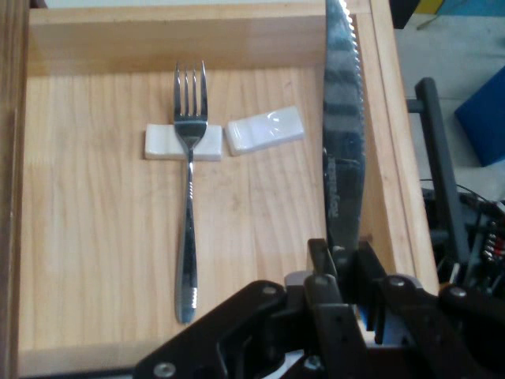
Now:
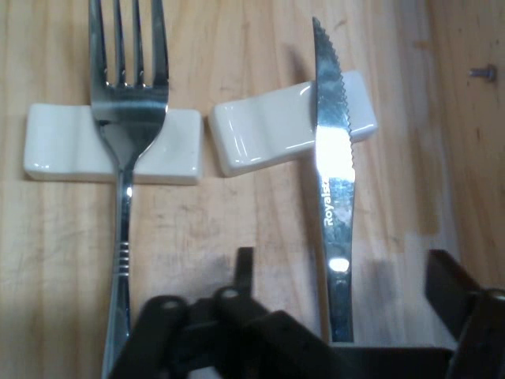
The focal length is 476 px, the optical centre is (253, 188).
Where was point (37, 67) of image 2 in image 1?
[145, 108]
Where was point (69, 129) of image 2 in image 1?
[164, 135]
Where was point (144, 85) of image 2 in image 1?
[197, 114]
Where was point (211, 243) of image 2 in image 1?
[227, 187]
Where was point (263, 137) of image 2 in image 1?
[251, 137]
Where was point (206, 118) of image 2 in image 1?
[223, 129]
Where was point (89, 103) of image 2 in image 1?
[172, 123]
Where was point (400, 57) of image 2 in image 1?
[318, 99]
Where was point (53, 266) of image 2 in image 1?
[156, 197]
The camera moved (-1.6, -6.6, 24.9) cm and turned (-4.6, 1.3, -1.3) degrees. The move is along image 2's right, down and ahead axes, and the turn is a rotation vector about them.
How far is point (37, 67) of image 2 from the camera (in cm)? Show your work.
Match in image 1: (145, 108)
Lens distortion: small
Corrected for the turn = (145, 108) rotated by (4.6, -1.3, 1.3) degrees = (134, 65)
Parallax in x = 134 - 37 = 97 px
Pixels from centre = 134 - 253 = -119 px
Depth = (focal length * move right - pixels from centre * move ahead) / parallax = (476 * (-1.6) - (-119) * 24.9) / 97 = (-761.6 - (-2963.1)) / 97 = 2201.5 / 97 = 22.7 cm
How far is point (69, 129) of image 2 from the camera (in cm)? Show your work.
Match in image 1: (164, 135)
Lens distortion: small
Corrected for the turn = (164, 135) rotated by (4.6, -1.3, 1.3) degrees = (153, 93)
Parallax in x = 153 - 69 = 84 px
Pixels from centre = 153 - 253 = -100 px
Depth = (focal length * move right - pixels from centre * move ahead) / parallax = (476 * (-1.6) - (-100) * 24.9) / 84 = (-761.6 - (-2490)) / 84 = 1728.4 / 84 = 20.6 cm
